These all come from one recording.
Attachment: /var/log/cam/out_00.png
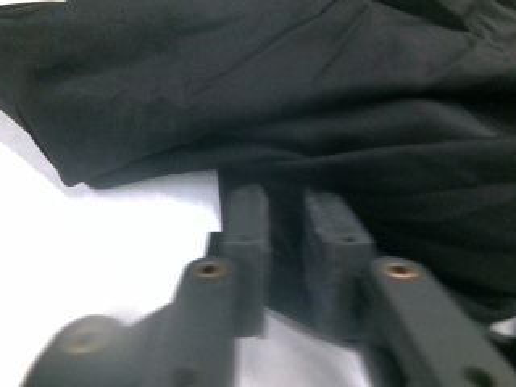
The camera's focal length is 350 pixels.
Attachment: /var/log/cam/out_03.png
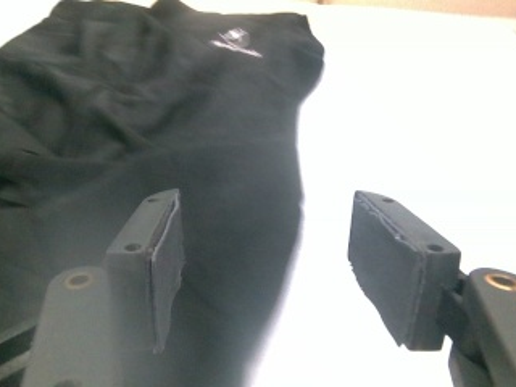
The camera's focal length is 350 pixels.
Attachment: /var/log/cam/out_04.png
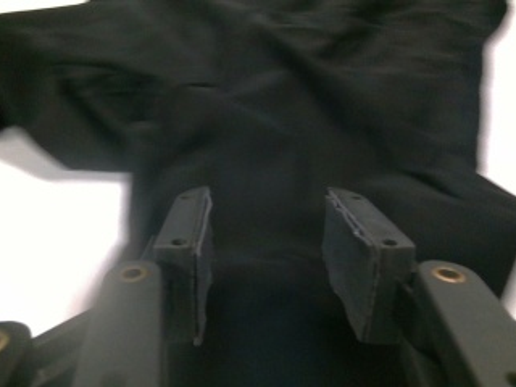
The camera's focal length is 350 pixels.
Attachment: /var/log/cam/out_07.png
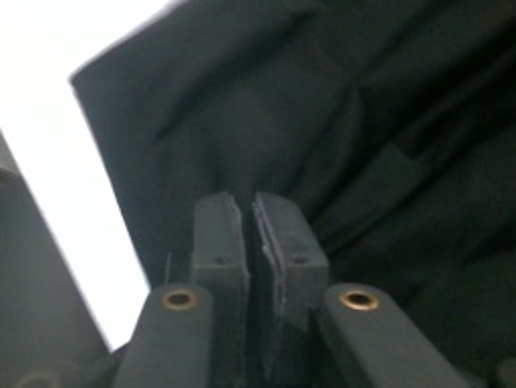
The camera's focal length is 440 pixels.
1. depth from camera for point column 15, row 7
about 20.4 cm
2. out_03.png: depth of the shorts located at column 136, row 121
about 24.1 cm
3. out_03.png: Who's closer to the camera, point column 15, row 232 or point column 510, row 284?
point column 510, row 284
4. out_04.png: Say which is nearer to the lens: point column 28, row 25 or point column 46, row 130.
point column 46, row 130
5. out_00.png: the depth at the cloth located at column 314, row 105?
about 11.8 cm
